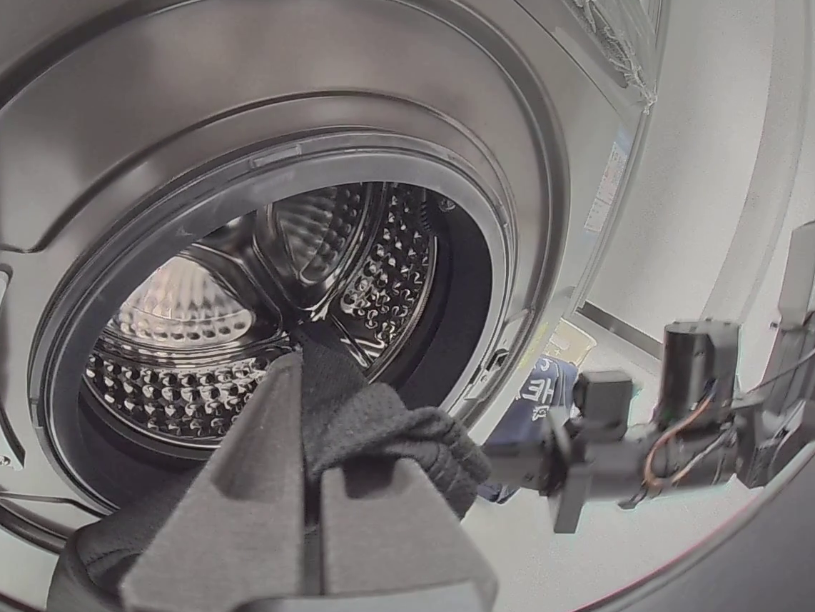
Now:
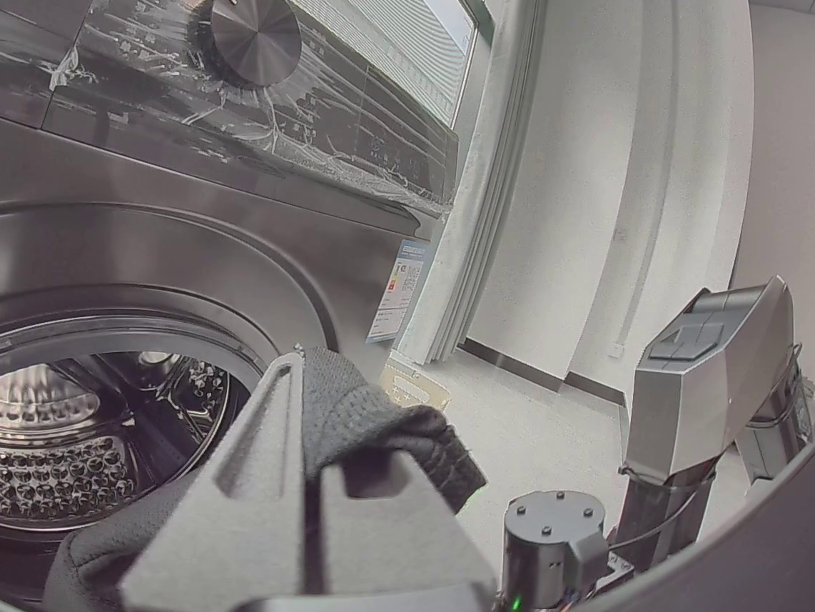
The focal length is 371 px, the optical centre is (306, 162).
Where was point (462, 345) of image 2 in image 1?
[581, 310]
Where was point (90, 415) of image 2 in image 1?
[243, 334]
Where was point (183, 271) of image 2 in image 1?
[469, 96]
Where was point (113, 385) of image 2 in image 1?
[272, 301]
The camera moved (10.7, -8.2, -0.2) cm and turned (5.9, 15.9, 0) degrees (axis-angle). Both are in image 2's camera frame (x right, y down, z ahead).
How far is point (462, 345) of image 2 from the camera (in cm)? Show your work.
In image 1: (581, 310)
Lens distortion: too large to triangulate
Depth by eye ≈ 211.9 cm
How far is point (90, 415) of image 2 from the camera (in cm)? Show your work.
In image 1: (243, 334)
Lens distortion: too large to triangulate
Depth by eye ≈ 44.3 cm
